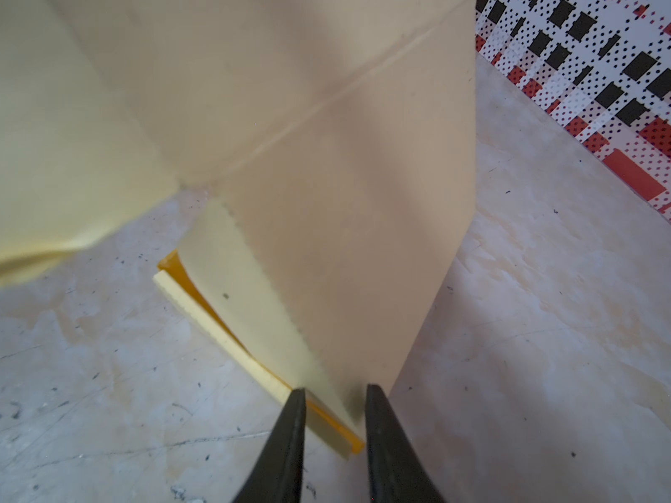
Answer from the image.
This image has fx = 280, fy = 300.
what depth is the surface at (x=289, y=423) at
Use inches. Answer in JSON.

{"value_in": 3.1}

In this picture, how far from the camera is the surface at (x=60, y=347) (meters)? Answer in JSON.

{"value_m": 0.130}

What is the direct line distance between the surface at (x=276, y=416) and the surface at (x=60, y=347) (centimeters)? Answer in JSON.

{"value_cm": 10.5}

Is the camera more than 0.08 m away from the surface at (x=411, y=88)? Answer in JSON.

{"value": true}

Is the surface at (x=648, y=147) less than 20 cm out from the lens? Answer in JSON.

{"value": false}

